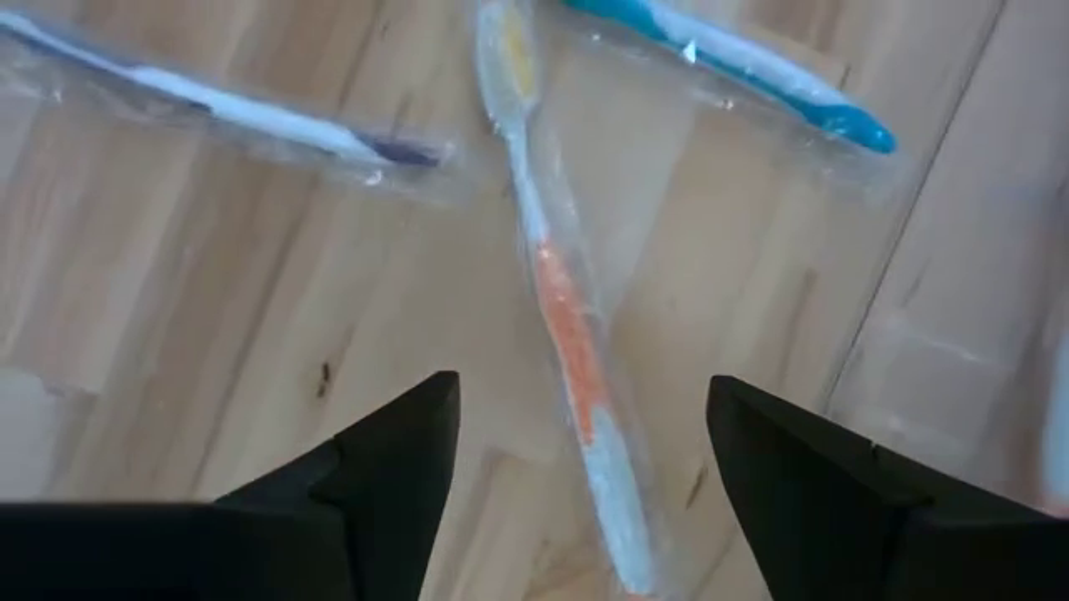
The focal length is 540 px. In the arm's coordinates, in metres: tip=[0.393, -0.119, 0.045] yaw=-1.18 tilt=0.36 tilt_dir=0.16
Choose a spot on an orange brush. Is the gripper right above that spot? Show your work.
Orange brush: at (560, 326)
Going straight down, the gripper lands at: (554, 361)
Gap right in the picture ~ 0.002 m
Gap up in the picture ~ 0.010 m
Picture right, in the arm's axes = (cos(yaw), sin(yaw)) = (cos(-1.18), sin(-1.18)) = (0.381, -0.925)
Picture up, in the arm's axes = (-sin(yaw), cos(yaw)) = (0.925, 0.381)
Move = gap right * picture right + gap up * picture up = 0.002 * (0.381, -0.925) + 0.010 * (0.925, 0.381) = (0.010, 0.002) m
Target = tip + move = (0.393, -0.119) + (0.010, 0.002) = (0.403, -0.117) m
Distance to move = sqrt(0.010**2 + 0.002**2) = 0.010 m
Lined up (within 0.02 m)? 0.010 < 0.02, so yes
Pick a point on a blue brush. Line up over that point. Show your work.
Blue brush: at (752, 67)
Going straight down, the gripper lands at: (554, 361)
Gap right in the picture ~ 0.059 m
Gap up in the picture ~ 0.088 m
Picture right, in the arm's axes = (cos(yaw), sin(yaw)) = (cos(-1.18), sin(-1.18)) = (0.381, -0.925)
Picture up, in the arm's axes = (-sin(yaw), cos(yaw)) = (0.925, 0.381)
Move = gap right * picture right + gap up * picture up = 0.059 * (0.381, -0.925) + 0.088 * (0.925, 0.381) = (0.104, -0.021) m
Target = tip + move = (0.393, -0.119) + (0.104, -0.021) = (0.497, -0.140) m
Distance to move = sqrt(0.104**2 + (-0.021)**2) = 0.106 m
Already lined up (within 0.02 m)? 0.106 >= 0.02, so no
